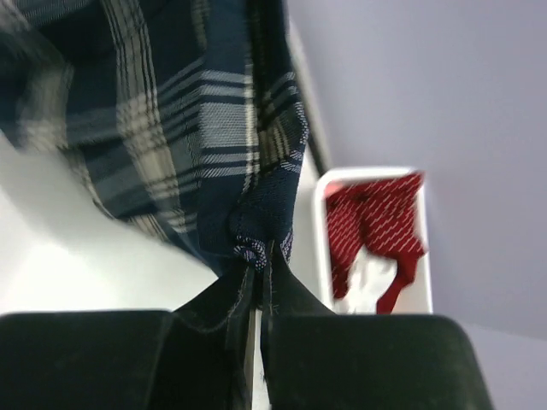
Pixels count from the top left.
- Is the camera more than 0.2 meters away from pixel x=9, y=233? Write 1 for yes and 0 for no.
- 1
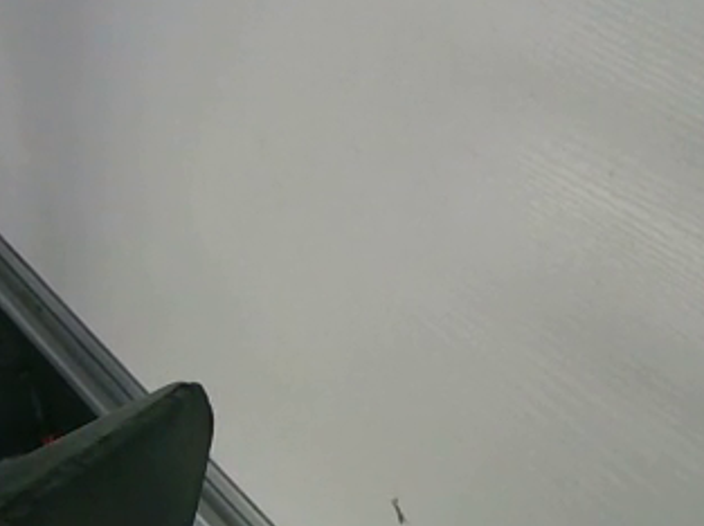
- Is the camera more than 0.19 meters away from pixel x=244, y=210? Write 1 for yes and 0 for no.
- 1
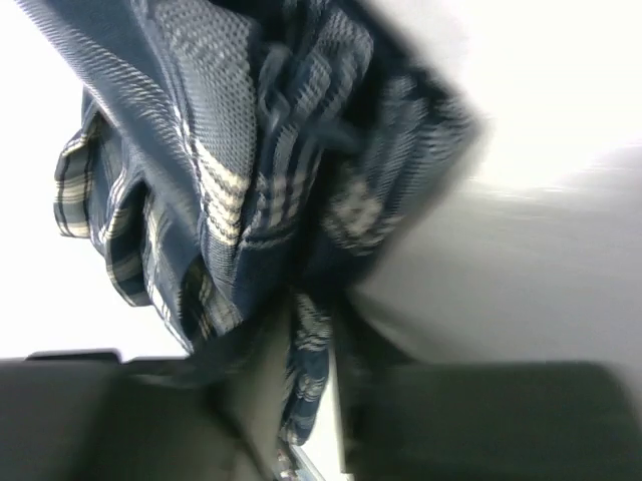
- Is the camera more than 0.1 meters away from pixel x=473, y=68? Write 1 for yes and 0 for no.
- 0
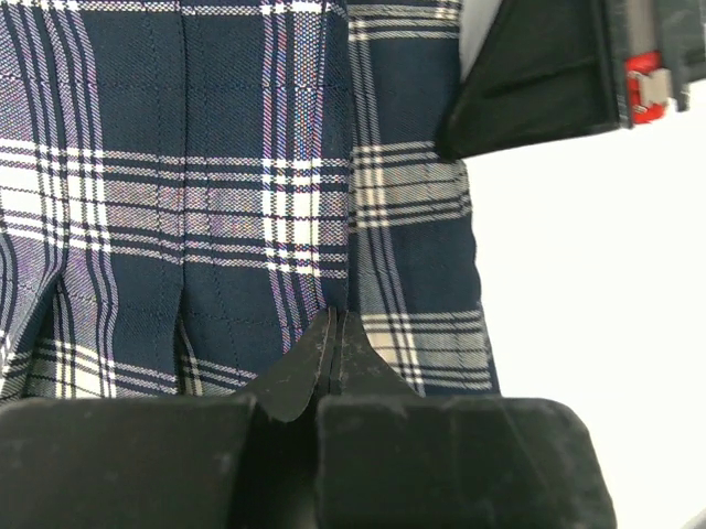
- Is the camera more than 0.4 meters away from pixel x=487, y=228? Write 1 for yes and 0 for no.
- 0
